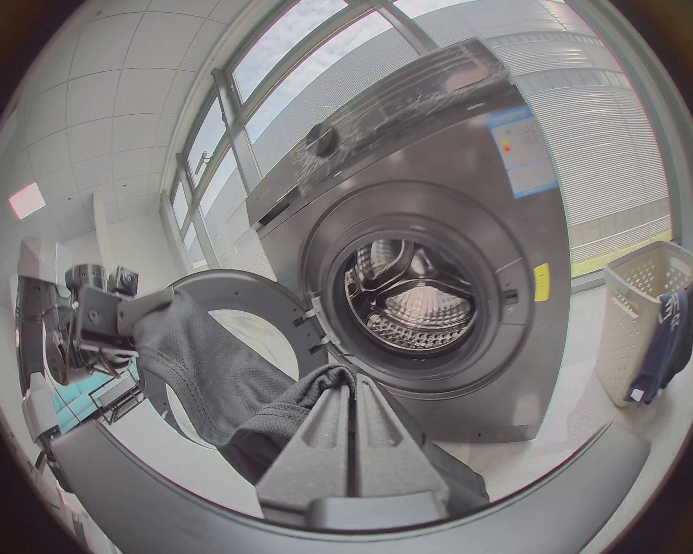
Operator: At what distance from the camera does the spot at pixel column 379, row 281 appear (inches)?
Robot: 26.3
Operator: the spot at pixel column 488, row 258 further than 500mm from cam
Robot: Nope
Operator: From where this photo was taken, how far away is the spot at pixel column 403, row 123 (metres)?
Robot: 0.200
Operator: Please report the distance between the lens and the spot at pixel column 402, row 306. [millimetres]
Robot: 633
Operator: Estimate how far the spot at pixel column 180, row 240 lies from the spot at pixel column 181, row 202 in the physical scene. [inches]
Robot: 26.5
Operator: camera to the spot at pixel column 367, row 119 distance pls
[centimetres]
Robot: 22.0
